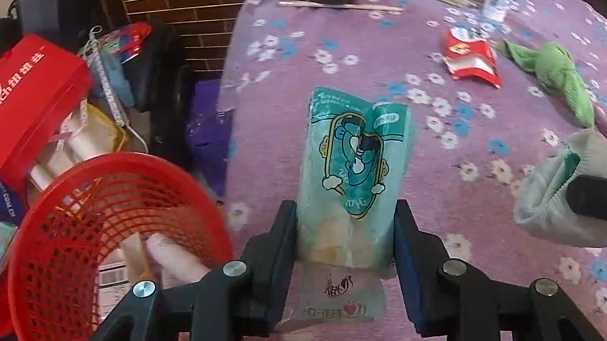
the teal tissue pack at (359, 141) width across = 38 mm
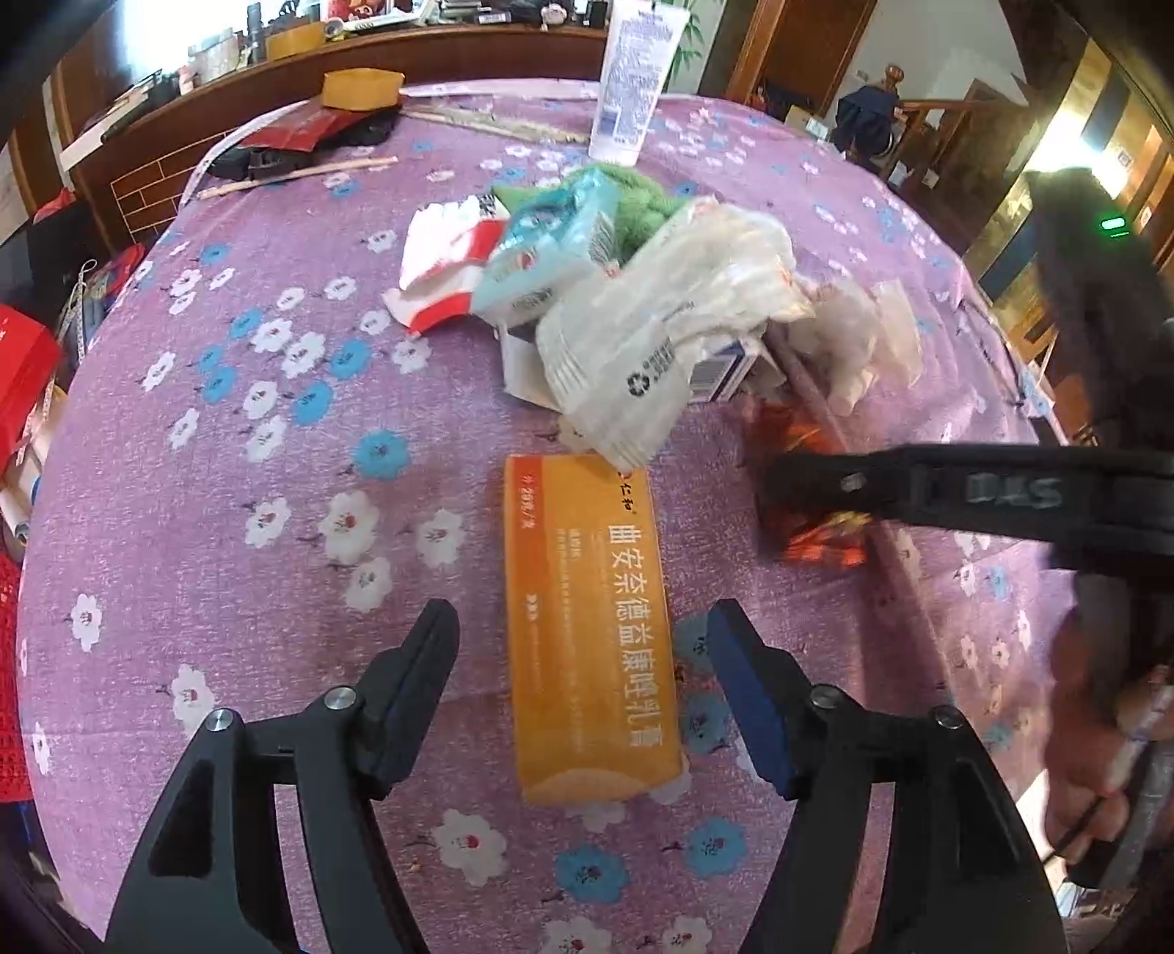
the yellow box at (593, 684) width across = 49 mm
